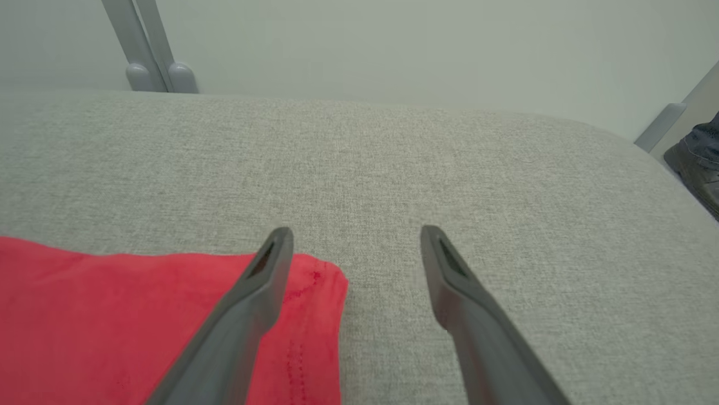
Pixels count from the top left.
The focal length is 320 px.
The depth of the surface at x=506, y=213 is 19.1 cm.
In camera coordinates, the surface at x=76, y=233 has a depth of 14.1 cm.
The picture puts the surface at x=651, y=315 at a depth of 15.9 cm.
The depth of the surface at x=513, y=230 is 18.3 cm.
